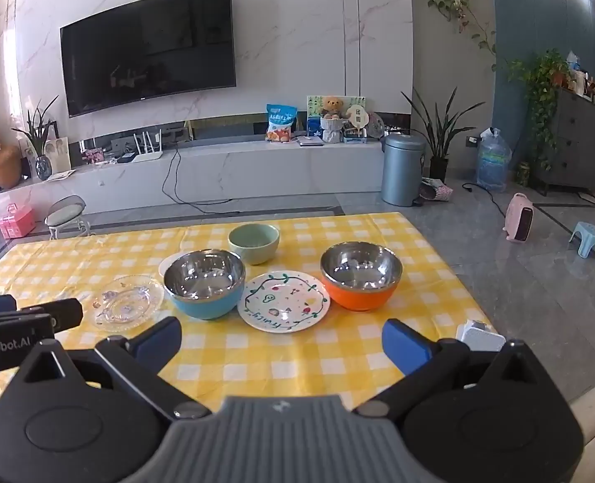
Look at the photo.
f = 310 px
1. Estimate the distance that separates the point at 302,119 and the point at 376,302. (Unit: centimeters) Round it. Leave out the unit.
174
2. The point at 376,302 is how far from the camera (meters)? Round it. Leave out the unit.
0.44
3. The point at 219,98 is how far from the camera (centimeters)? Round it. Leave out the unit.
180
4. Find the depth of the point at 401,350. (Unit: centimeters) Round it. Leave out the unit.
11
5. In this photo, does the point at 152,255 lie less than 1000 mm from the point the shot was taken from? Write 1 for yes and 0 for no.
1
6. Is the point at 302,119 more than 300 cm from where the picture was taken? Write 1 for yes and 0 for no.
0
